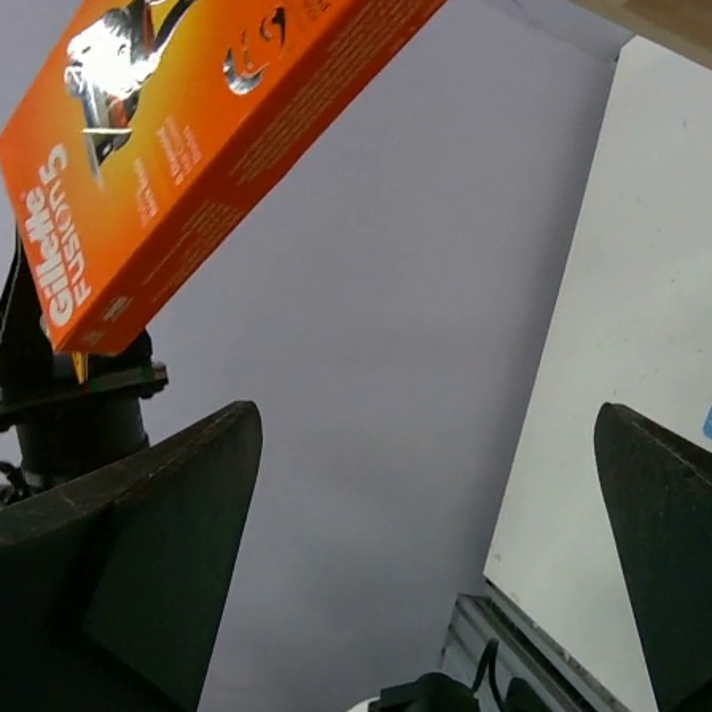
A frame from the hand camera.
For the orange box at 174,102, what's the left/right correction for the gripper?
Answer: Left 7.3 cm
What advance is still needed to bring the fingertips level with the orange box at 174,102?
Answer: 9.0 cm
